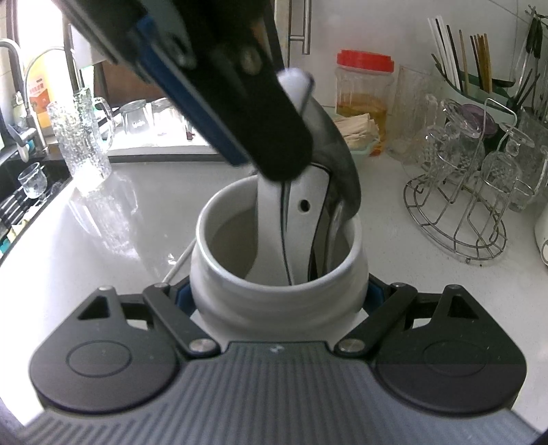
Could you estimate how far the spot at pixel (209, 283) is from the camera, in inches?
3.3 inches.

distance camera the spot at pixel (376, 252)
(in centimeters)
Depth: 24.7 centimeters.

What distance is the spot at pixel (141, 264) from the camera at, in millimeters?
It's about 234 millimeters away.

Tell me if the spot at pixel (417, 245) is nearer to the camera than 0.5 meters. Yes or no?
Yes

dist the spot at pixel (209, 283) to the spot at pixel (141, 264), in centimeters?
roughly 19.5 centimeters

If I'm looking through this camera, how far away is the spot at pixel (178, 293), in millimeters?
About 94 millimeters from the camera.

